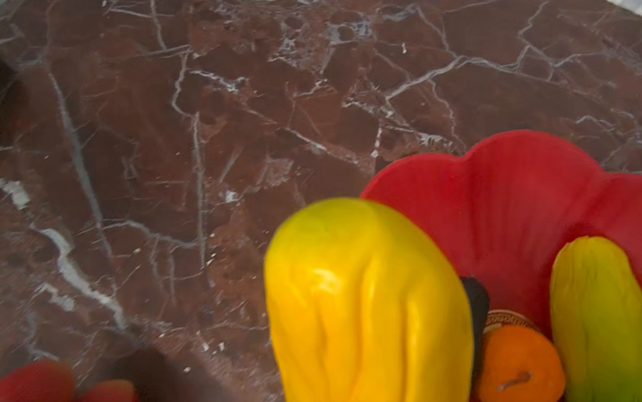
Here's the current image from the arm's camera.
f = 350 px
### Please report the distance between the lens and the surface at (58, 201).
approximately 12.9 inches

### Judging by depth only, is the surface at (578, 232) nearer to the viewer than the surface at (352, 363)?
no

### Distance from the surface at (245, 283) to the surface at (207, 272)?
approximately 1.2 inches

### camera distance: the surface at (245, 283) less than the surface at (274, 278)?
no

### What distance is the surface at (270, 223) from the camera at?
approximately 11.1 inches

